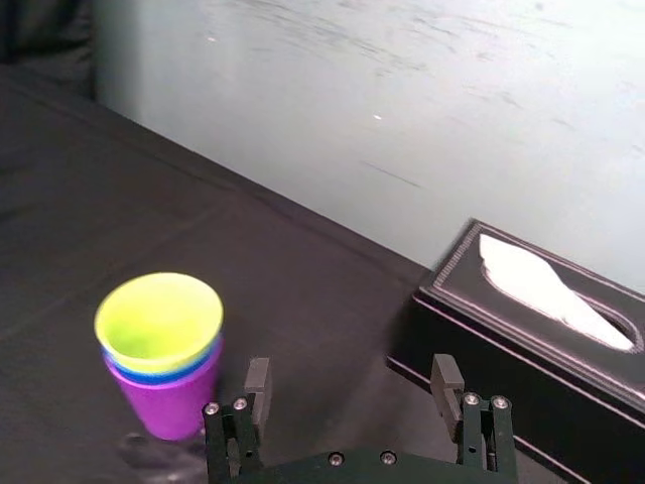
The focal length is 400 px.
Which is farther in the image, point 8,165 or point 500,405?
point 8,165

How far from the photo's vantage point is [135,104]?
105.2 cm

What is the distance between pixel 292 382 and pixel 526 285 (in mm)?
193

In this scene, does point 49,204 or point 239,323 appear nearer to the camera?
point 239,323

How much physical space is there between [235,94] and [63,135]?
0.371 metres

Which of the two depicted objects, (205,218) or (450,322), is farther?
(205,218)

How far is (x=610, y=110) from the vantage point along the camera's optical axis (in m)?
0.494

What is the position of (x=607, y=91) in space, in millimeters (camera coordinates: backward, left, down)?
(-486, -347, -195)

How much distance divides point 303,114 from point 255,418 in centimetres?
68.9

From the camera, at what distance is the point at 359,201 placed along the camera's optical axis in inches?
30.67

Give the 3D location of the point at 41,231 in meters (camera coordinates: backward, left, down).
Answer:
(-0.403, 0.292, -0.017)

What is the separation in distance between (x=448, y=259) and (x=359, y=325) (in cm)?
11.0

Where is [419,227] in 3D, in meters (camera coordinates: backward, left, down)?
(-0.729, -0.171, -0.039)

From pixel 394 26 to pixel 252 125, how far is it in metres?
0.371

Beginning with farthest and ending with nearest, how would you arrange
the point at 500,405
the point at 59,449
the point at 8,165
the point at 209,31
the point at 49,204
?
the point at 209,31 → the point at 8,165 → the point at 49,204 → the point at 59,449 → the point at 500,405

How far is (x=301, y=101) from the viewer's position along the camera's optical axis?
2.461 ft

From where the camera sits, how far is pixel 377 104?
26.28 inches

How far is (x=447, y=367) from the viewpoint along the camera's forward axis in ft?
0.552

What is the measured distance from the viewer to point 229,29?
77.0 centimetres

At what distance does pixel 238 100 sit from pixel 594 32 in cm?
62.9

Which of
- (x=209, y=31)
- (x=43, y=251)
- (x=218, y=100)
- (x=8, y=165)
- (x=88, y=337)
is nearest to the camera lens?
(x=88, y=337)

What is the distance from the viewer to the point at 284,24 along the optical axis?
698mm

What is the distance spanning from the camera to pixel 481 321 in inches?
10.52
